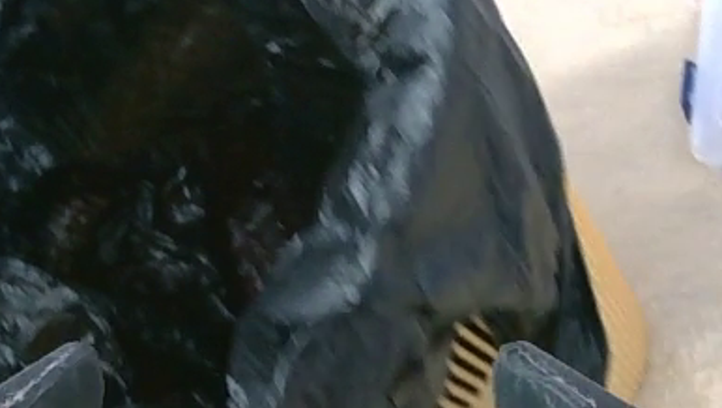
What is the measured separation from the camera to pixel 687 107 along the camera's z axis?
1.446 ft

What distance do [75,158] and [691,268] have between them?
1.055 ft

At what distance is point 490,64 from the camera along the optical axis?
20.4cm

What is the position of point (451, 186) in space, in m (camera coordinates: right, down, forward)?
(0.021, -0.004, 0.193)

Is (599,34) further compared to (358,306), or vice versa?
(599,34)

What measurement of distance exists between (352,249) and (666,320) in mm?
309

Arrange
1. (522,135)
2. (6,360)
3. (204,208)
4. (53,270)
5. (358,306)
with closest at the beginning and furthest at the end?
1. (358,306)
2. (522,135)
3. (6,360)
4. (53,270)
5. (204,208)

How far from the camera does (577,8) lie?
55.1 cm

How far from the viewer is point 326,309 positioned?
0.180 meters

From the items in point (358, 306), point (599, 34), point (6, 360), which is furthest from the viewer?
point (599, 34)

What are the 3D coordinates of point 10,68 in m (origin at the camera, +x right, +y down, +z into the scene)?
(-0.141, -0.054, 0.322)

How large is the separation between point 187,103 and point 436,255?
8.71 inches

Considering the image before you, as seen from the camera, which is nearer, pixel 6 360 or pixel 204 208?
pixel 6 360

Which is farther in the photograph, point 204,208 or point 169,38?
point 204,208

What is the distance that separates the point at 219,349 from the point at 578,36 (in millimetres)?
309

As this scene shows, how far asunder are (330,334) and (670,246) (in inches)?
12.91

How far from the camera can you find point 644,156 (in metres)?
0.486

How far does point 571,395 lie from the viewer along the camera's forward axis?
0.374 feet

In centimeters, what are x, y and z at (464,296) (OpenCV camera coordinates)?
(2.5, 2.3, 20.3)

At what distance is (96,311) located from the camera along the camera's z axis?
38.8cm

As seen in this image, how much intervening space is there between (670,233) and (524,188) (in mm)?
275

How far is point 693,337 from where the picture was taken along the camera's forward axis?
43.1cm

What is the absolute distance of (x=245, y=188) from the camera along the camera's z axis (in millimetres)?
431
